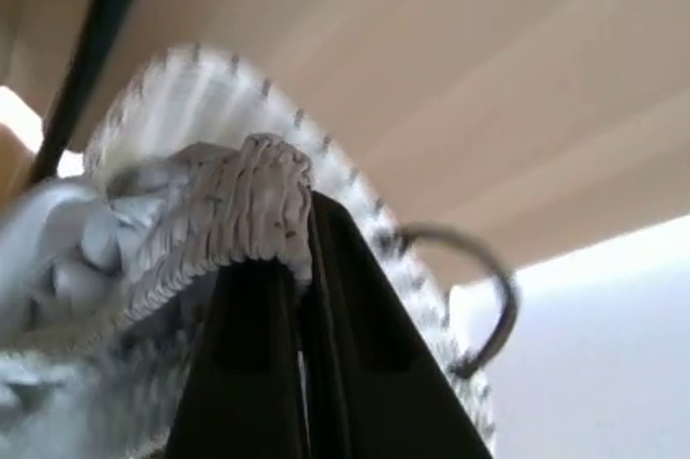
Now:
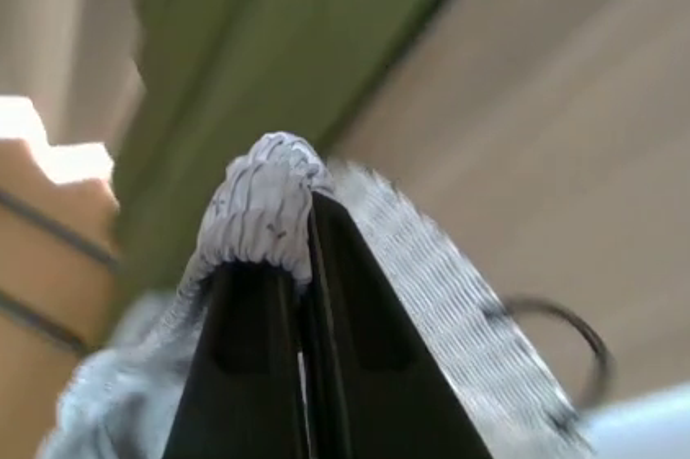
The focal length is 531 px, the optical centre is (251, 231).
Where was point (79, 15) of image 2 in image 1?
out of view
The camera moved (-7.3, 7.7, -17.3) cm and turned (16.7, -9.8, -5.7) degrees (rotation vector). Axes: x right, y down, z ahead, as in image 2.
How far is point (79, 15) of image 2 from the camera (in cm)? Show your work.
In image 1: out of view, so can't triangulate
Depth by eye ≈ 79.4 cm
